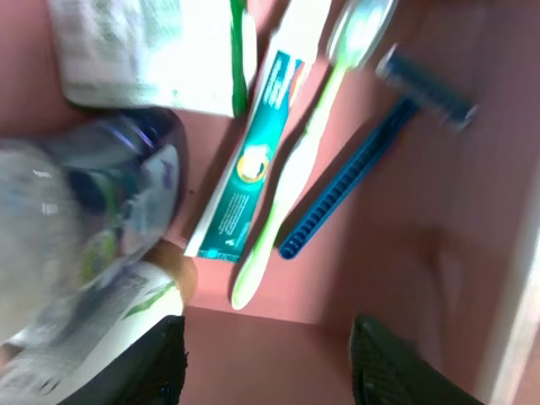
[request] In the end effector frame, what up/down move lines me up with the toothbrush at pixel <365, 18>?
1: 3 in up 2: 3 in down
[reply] 1
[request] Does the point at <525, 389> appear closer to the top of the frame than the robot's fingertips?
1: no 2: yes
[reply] 1
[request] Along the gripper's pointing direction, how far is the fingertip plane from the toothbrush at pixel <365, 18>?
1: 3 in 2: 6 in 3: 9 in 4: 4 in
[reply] 4
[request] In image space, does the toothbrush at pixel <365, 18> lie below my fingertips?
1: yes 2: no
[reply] 2
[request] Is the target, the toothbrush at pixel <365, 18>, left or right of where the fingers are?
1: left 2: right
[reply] 2
